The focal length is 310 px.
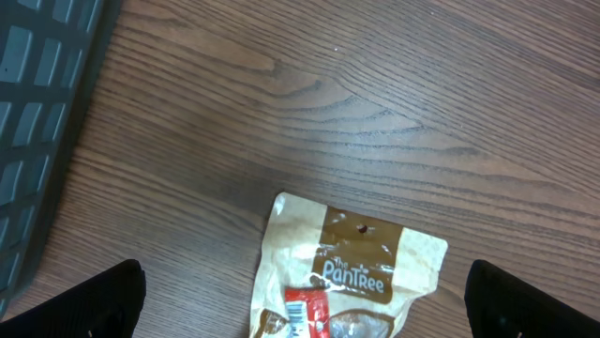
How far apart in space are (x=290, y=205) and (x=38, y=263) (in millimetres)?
216

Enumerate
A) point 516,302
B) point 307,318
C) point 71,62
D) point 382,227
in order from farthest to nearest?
1. point 382,227
2. point 307,318
3. point 71,62
4. point 516,302

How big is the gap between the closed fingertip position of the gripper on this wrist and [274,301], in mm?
176

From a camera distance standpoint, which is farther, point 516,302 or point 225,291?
point 225,291

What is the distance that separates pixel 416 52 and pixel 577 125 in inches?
6.13

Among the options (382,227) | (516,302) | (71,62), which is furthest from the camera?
(382,227)

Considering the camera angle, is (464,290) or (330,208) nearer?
(464,290)

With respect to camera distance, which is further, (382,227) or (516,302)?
(382,227)

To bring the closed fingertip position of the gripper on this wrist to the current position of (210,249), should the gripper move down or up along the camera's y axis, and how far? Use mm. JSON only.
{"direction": "down", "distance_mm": 34}

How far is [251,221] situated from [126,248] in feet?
0.360

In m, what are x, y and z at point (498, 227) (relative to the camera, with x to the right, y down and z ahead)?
(0.177, 0.052, 0.271)

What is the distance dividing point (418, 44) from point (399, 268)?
18.5cm

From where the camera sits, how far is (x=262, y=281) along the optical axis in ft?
0.836

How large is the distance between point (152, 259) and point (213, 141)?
11.6 cm

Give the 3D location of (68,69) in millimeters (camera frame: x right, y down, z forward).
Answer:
(-142, -62, 184)

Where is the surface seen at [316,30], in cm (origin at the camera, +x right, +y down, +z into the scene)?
(1.2, -10.9, 23.7)

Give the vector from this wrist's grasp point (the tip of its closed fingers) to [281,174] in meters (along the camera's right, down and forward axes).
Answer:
(-0.015, -0.030, 0.159)

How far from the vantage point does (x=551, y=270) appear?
280mm

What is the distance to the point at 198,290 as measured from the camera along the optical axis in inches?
10.49

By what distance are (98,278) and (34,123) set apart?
0.497ft

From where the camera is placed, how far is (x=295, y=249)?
24.7 centimetres

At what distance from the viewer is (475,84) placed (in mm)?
250

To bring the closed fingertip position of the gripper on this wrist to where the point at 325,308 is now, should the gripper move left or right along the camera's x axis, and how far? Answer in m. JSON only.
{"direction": "right", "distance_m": 0.021}

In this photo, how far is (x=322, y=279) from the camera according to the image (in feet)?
0.796

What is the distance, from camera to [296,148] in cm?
25.1

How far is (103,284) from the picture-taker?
0.239ft

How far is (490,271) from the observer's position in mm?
81
